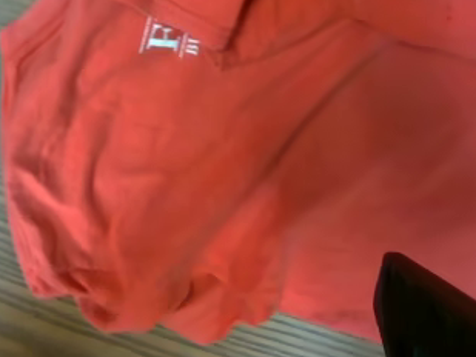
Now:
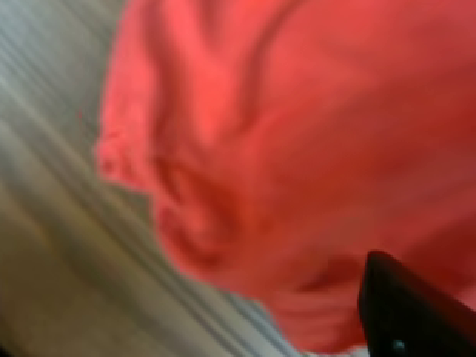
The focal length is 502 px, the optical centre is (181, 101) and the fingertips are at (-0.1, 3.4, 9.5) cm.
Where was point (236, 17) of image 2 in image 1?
[67, 178]
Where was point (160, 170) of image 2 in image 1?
[65, 279]
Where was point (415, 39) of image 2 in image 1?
[171, 146]
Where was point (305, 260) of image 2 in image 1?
[175, 290]
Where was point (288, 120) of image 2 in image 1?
[126, 216]
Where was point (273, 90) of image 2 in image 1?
[109, 204]
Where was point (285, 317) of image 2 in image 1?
[184, 327]
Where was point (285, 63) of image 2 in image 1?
[107, 188]
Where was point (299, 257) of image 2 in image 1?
[169, 290]
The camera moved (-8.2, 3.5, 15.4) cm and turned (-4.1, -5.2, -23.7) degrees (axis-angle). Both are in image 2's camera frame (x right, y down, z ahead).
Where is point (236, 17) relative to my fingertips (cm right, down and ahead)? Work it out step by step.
In image 1: (67, 178)
Lens distortion: small
Without the rotation = (67, 178) rotated by (4.1, 5.2, 23.7) degrees = (100, 100)
Parallax in x = 100 − 236 = -136 px
Pixels from centre = 100 − 181 = -81 px
Depth = (focal length × move right − pixels from centre × move ahead) ÷ parallax = (502 × (-8.2) − (-81) × 15.4) ÷ (-136) = (-4116.4 − (-1247.4)) ÷ (-136) = -2869 ÷ (-136) = 21.1 cm
Right of the camera = (x − centre x) × depth ÷ focal length = (236 − 181) × 21.1 ÷ 502 = 2.3 cm
Down from the camera = (y − centre y) × depth ÷ focal length = (17 − 101) × 21.1 ÷ 502 = -3.5 cm
From the fingertips = (right, down, depth) − fingertips = (2.3, -3.5, 21.1) − (-0.1, 3.4, 9.5) = (2.4, -6.9, 11.6) cm
Would closing now pinch that exact spot? no
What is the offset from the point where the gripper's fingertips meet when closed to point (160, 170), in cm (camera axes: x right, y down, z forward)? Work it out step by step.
In image 1: (65, 279)
Lens distortion: small
Without the rotation = (65, 279) rotated by (4.1, 5.2, 23.7) degrees = (61, 188)
Parallax in x = 61 − 160 = -99 px
Pixels from centre = 61 − 181 = -120 px
Depth = (focal length × move right − pixels from centre × move ahead) ÷ parallax = (502 × (-8.2) − (-120) × 15.4) ÷ (-99) = (-4116.4 − (-1848)) ÷ (-99) = -2268.4 ÷ (-99) = 22.9 cm
Right of the camera = (x − centre x) × depth ÷ focal length = (160 − 181) × 22.9 ÷ 502 = -1.0 cm
Down from the camera = (y − centre y) × depth ÷ focal length = (170 − 101) × 22.9 ÷ 502 = 3.1 cm
From the fingertips = (right, down, depth) − fingertips = (-1.0, 3.1, 22.9) − (-0.1, 3.4, 9.5) = (-0.9, -0.3, 13.4) cm
Would closing now pinch that exact spot? no
